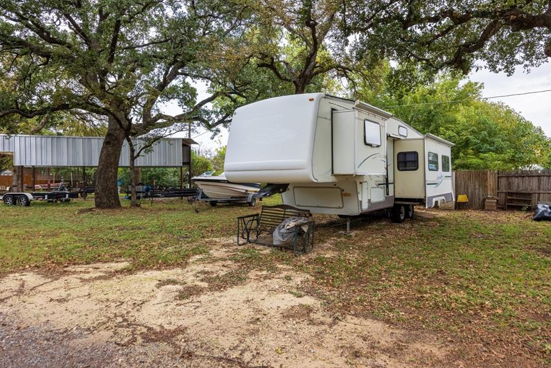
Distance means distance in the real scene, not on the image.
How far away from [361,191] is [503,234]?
392cm

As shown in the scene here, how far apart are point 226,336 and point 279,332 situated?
0.52 metres

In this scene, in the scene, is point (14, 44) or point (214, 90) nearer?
point (14, 44)

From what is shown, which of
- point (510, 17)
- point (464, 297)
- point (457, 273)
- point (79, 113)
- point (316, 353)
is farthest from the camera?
point (79, 113)

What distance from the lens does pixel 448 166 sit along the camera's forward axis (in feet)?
37.1

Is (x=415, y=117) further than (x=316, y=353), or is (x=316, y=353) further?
(x=415, y=117)

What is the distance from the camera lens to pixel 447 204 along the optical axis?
14.2 metres

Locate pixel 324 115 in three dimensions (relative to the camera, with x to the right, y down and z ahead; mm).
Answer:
(943, -1322, 6461)

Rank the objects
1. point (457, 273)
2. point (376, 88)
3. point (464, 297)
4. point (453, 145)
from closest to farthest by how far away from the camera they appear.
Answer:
point (464, 297) → point (457, 273) → point (453, 145) → point (376, 88)

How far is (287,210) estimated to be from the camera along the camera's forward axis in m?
7.25

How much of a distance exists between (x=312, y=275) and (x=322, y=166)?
2102 mm

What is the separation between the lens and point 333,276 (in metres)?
5.18

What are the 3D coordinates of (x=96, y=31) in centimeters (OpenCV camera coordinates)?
(-675, -576, 1299)

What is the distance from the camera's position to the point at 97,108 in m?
13.1

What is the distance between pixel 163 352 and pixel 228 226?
6.68 metres

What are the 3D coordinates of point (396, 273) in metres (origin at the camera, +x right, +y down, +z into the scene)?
(1.88, 1.39, 5.27)

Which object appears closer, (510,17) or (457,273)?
(457,273)

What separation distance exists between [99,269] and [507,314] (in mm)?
5825

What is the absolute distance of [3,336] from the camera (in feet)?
11.5

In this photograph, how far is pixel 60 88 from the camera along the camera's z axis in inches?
508

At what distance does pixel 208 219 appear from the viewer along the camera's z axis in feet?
36.7

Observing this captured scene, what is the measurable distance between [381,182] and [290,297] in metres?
5.15

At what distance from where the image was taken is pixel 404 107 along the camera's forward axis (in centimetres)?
1921
